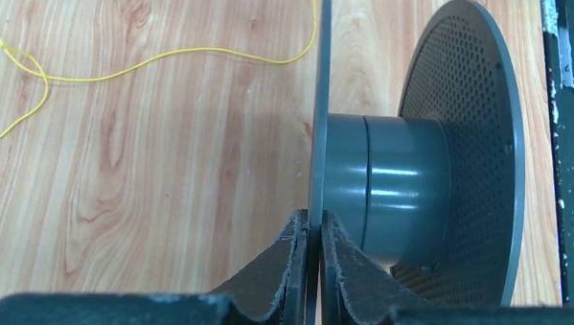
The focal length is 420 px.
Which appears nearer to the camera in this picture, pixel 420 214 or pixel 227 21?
pixel 420 214

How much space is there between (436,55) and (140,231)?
0.804 feet

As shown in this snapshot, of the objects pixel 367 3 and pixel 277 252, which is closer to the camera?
pixel 277 252

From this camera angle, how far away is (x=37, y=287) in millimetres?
314

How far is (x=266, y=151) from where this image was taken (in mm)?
337

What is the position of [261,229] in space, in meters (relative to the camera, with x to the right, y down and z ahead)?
(-0.019, 0.052, 0.320)

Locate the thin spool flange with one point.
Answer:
[319, 82]

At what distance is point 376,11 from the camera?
0.37m

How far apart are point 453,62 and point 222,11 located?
245 millimetres

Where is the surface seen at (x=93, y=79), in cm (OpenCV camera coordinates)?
(-15.9, -6.9, 35.5)

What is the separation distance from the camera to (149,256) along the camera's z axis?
0.32 m

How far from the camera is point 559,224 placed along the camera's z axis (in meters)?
0.32

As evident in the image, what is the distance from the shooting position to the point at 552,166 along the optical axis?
328 mm

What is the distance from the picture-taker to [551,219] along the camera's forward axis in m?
0.32

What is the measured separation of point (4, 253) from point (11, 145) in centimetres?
8.5

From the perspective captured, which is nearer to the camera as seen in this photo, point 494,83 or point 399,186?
point 494,83

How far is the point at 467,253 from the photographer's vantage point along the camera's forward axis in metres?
0.16

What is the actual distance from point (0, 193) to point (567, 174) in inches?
17.82
